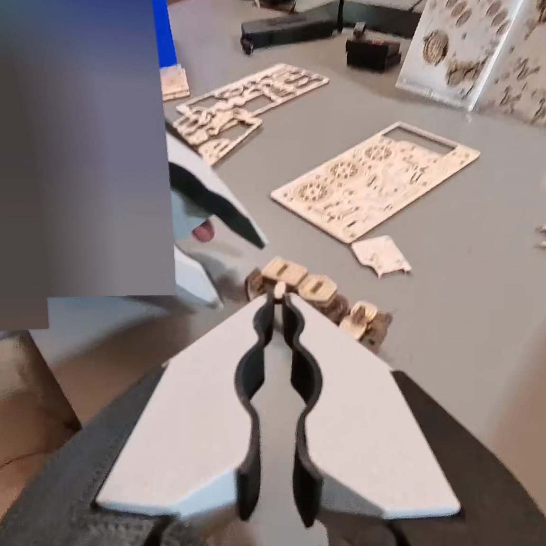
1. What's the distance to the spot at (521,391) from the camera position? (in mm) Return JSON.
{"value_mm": 185}
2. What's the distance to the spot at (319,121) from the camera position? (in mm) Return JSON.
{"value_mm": 426}
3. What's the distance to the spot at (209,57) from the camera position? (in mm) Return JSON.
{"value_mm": 604}
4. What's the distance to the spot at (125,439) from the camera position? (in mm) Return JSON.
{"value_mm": 72}
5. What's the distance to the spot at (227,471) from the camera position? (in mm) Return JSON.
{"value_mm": 65}
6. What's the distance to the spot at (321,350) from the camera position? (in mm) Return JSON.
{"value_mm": 99}
